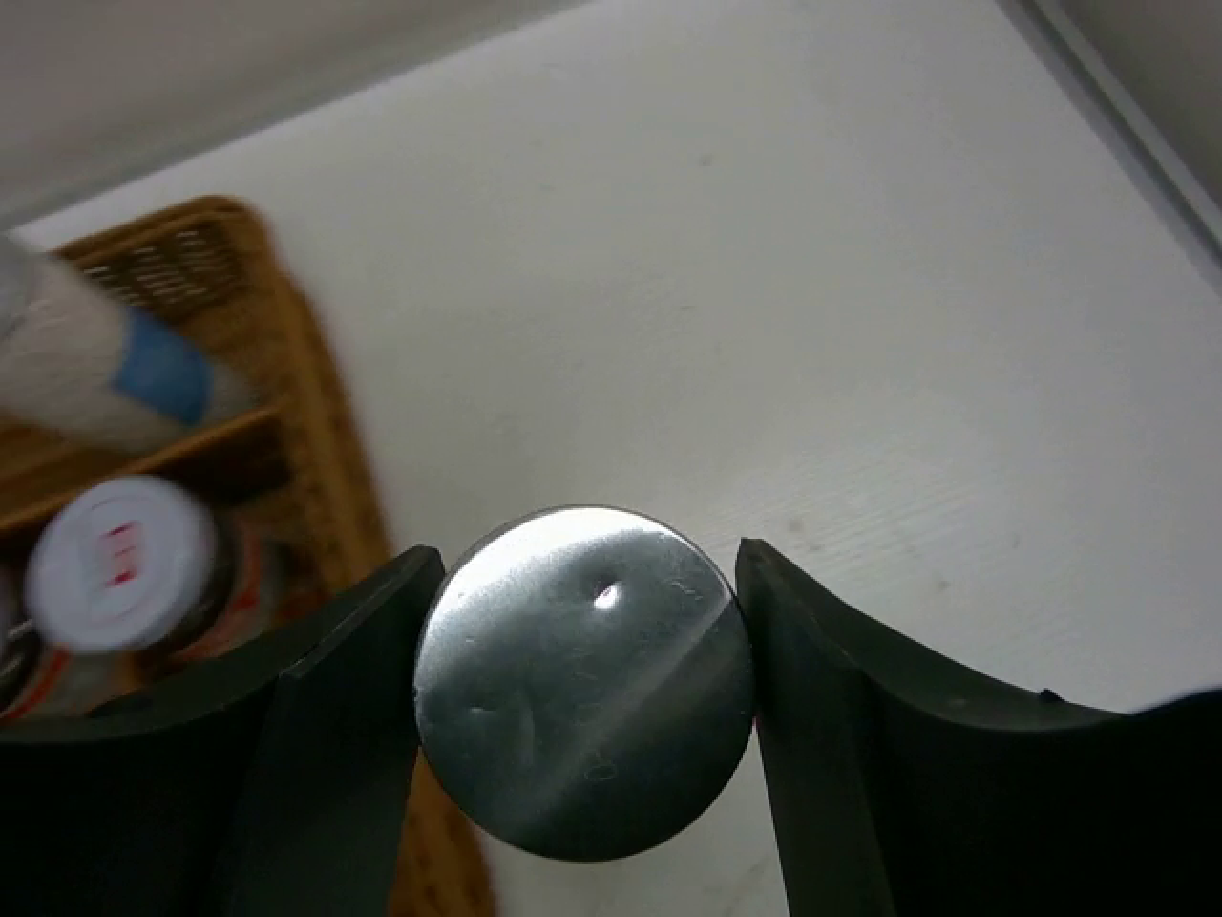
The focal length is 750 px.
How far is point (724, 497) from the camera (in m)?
0.346
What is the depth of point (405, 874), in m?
0.256
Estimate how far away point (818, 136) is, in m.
0.402
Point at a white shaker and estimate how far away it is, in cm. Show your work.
Location: (96, 371)
Edge pixels: (58, 431), (134, 309)
Size in the image = sqrt((134 - 58)**2 + (431 - 309)**2) = 144 px
Actual size ~ 5.6 cm
Distance from the camera = focal length * actual size / size in the image = 750 * 5.6 / 144 = 29.2 cm
